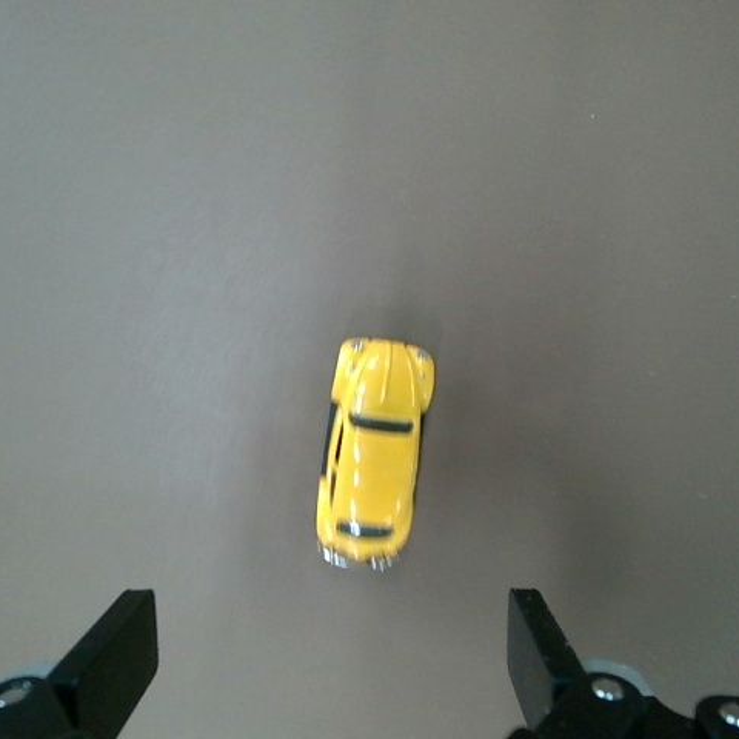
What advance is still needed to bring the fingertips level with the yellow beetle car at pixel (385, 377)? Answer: 4.4 in
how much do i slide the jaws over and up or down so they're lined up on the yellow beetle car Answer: Right: 0.7 in and up: 2.0 in
